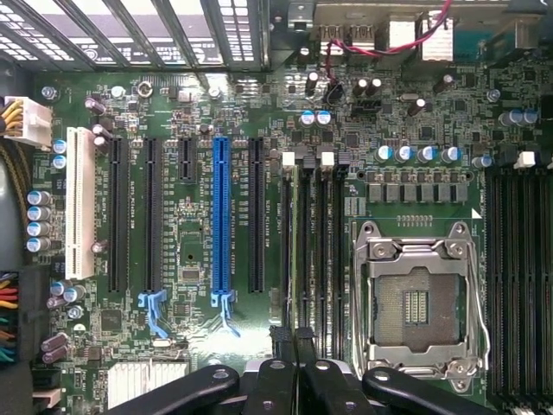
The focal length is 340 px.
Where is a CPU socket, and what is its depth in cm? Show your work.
Position in the image: (419, 303)
Endpoints: (352, 306), (481, 306)
Size in the image = 481 - 352 = 129 px
True size ≈ 7.7 cm
Distance = focal length · true size / size in the image = 340 · 7.7 / 129 = 20.3 cm
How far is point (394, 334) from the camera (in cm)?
20.3
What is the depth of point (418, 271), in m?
0.20
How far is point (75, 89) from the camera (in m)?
0.21
